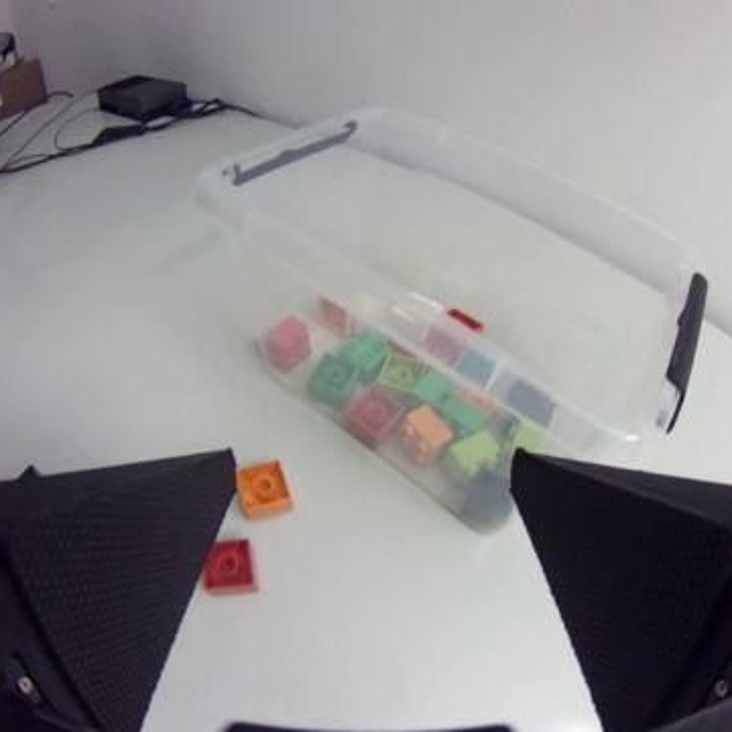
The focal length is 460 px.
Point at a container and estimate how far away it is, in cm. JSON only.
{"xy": [468, 306], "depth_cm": 38.9}
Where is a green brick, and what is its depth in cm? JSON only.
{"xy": [332, 377], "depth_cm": 29.8}
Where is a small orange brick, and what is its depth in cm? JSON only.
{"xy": [261, 480], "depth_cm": 29.3}
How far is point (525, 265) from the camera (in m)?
0.333
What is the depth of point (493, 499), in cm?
25.6
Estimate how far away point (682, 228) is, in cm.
46.3
